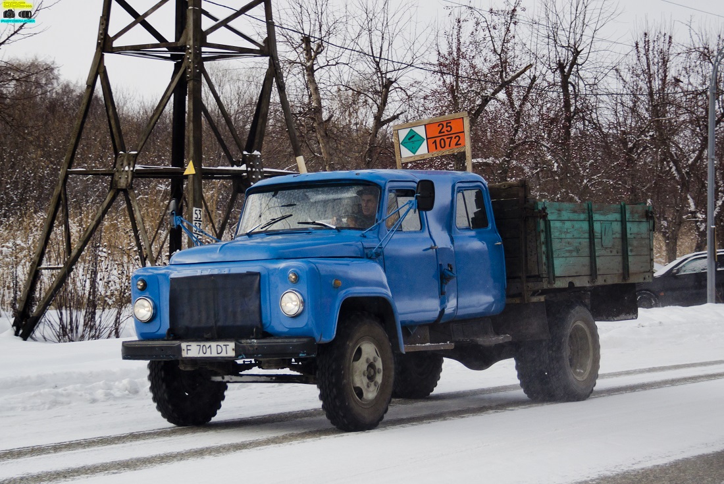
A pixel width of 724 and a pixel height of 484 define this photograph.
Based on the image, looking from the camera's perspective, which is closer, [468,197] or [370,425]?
[370,425]

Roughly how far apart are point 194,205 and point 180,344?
7216 mm

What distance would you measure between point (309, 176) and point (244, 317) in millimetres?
1813

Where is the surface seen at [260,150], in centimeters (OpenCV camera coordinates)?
(-175, -158, 1644)

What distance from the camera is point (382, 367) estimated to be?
7809mm

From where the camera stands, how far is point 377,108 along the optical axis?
2561 cm

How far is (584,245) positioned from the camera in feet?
34.1

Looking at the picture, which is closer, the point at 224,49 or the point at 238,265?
the point at 238,265

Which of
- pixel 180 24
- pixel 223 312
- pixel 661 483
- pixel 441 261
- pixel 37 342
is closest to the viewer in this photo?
pixel 661 483

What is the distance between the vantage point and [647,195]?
37.4 m

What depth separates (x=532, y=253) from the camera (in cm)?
971

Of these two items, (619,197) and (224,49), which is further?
(619,197)

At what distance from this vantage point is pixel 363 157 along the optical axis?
24.8 meters

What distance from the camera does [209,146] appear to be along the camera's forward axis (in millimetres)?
47312

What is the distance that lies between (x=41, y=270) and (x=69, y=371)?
527cm

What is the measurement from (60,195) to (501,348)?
8569mm

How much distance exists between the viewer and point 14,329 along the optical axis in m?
14.7

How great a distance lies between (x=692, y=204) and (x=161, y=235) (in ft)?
80.4

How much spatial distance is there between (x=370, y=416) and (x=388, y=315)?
0.87 meters

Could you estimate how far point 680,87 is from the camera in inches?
1533

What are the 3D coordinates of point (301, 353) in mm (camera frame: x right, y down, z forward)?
(-447, 825, 7074)

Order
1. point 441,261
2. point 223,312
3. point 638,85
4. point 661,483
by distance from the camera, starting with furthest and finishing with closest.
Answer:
point 638,85 > point 441,261 > point 223,312 > point 661,483

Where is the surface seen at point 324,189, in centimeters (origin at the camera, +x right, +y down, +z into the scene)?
(-34, -47, 858)
